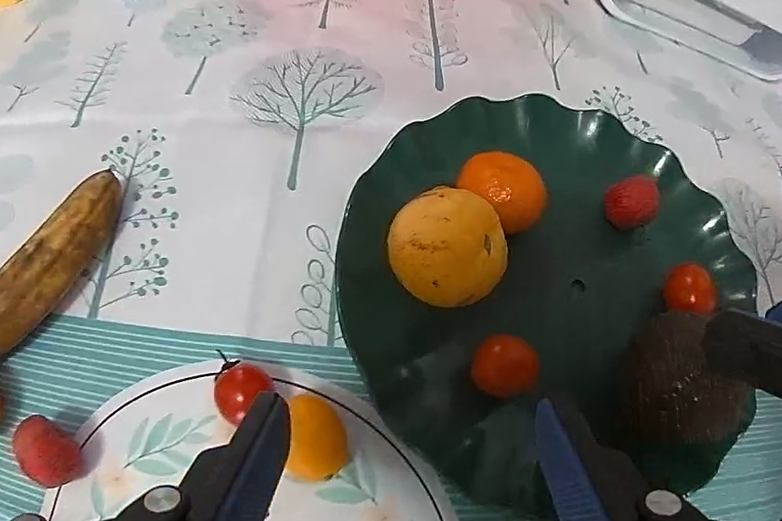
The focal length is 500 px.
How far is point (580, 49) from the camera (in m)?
0.37
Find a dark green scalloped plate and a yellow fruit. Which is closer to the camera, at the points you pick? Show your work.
Dark green scalloped plate: pixel (578, 288), depth ≈ 25.5 cm
Yellow fruit: pixel (447, 252), depth ≈ 20.4 cm
Compare the depths: 20.4 < 25.5
Closer to the camera: yellow fruit
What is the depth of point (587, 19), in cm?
39.5
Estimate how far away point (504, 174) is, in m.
0.24
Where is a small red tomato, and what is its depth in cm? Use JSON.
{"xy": [687, 288], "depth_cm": 23.7}
